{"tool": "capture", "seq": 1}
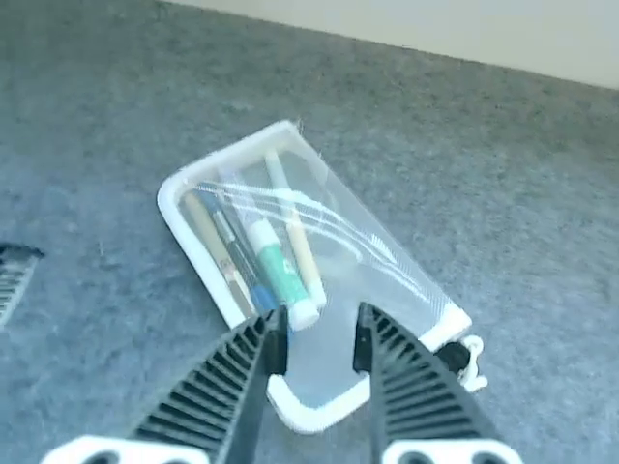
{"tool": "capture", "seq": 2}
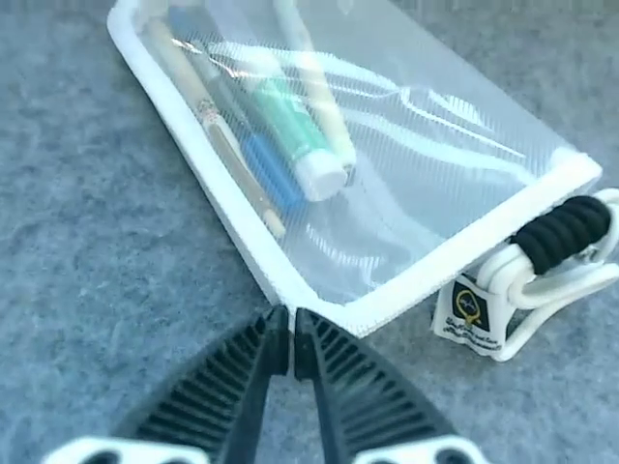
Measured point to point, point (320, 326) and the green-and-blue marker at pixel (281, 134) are 90 millimeters apart.
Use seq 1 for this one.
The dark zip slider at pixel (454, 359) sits 272 millimeters from the camera.
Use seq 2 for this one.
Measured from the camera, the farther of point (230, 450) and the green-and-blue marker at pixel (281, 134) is the green-and-blue marker at pixel (281, 134).
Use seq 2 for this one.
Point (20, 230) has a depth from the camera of 177 millimeters.
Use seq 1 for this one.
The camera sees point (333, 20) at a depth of 435 millimeters.
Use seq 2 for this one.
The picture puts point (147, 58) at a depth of 208 millimeters.
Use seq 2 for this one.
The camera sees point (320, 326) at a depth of 116 millimeters.
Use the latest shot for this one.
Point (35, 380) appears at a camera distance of 153 millimeters.
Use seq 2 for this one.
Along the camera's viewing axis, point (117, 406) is 151 millimeters out.
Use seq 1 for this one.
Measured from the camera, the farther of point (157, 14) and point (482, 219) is point (157, 14).
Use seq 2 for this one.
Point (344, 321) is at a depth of 134 millimeters.
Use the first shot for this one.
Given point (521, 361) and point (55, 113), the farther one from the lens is point (55, 113).
